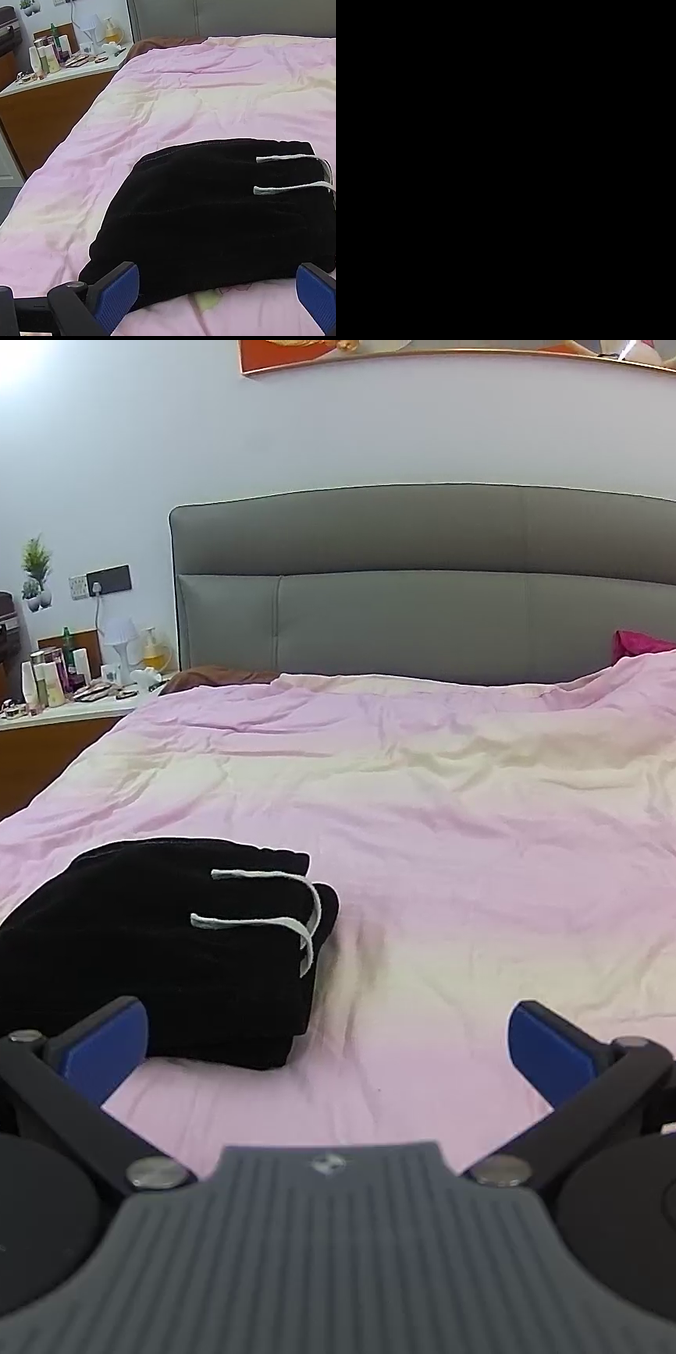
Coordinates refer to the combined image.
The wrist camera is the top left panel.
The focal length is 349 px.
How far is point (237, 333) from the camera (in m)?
0.372
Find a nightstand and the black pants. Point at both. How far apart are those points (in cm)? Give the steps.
Nightstand: pixel (51, 97), depth ≈ 144.9 cm
Black pants: pixel (215, 218), depth ≈ 45.1 cm
Difference in the image plane ≈ 88.7 cm
Depth difference = 144.9 - 45.1 = 99.8 cm
Total distance = sqrt(difference in the image plane^2 + depth difference^2) = sqrt(88.7^2 + 99.8^2) = 133.5 cm
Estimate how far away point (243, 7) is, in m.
1.313
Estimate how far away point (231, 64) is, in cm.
105.5
